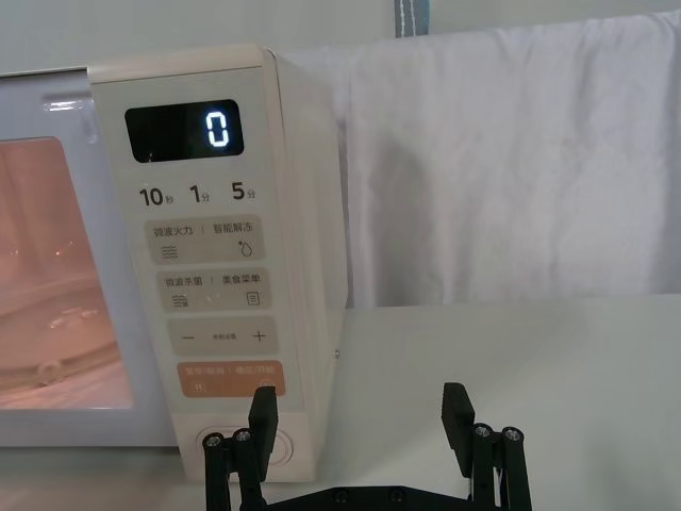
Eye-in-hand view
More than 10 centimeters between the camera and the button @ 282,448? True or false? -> True.
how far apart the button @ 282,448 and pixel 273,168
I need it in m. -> Just about 0.161 meters.
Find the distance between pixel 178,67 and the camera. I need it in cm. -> Roughly 18.0 centimeters.
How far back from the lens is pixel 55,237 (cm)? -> Pixel 55,237 sits about 51.7 centimeters away.
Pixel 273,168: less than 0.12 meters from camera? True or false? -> False.
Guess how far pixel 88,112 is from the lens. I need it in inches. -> Maybe 7.4 inches.
